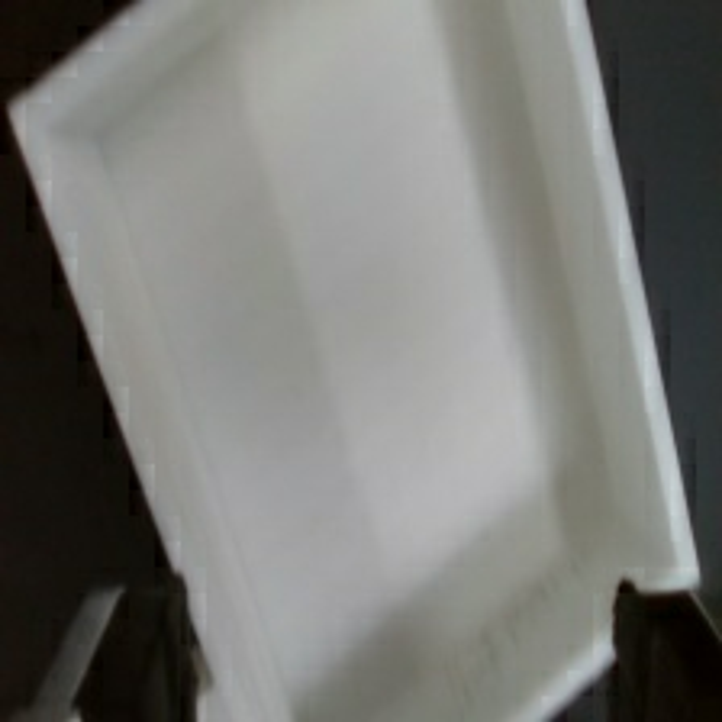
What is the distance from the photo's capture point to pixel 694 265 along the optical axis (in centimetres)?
20.9

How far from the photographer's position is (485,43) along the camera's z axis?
7.28 inches

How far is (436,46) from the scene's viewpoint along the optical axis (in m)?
0.18

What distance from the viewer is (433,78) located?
0.18 meters

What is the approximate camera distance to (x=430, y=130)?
0.19m

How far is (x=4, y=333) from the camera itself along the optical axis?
0.564 ft

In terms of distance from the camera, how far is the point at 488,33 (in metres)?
0.18

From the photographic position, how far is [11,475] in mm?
178

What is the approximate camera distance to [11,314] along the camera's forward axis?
17.1 centimetres
